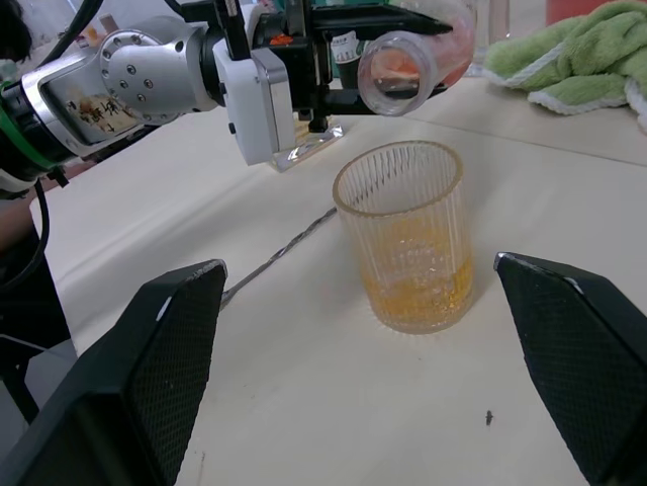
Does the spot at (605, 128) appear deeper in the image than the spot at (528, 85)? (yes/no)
no
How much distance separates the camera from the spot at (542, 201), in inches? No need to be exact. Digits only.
11
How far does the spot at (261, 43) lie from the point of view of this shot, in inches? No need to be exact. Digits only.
9
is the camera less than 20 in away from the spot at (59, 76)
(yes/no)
yes
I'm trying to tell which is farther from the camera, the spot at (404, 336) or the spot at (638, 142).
spot at (638, 142)
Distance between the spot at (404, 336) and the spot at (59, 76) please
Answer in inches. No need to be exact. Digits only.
10
